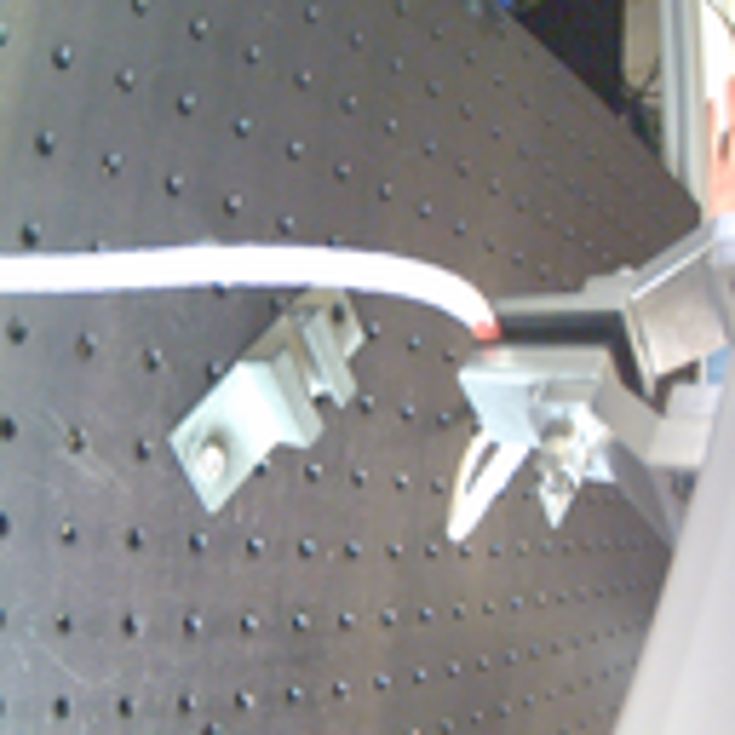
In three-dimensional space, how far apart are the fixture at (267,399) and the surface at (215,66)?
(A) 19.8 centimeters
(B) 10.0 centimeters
(B) 10.0 centimeters
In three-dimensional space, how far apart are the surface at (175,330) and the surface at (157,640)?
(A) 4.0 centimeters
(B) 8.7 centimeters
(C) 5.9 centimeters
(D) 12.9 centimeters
(B) 8.7 centimeters
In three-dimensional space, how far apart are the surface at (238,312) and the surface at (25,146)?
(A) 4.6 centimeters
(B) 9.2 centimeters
(B) 9.2 centimeters
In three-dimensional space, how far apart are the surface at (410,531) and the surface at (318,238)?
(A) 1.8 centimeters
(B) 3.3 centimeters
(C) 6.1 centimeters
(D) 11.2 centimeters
(D) 11.2 centimeters
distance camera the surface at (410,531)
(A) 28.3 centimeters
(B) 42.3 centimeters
(A) 28.3 centimeters
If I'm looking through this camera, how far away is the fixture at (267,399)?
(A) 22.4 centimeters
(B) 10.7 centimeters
(A) 22.4 centimeters
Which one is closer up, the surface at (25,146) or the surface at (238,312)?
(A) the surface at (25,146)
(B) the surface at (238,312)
(A) the surface at (25,146)
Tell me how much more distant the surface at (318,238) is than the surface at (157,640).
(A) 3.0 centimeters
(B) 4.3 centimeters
(B) 4.3 centimeters
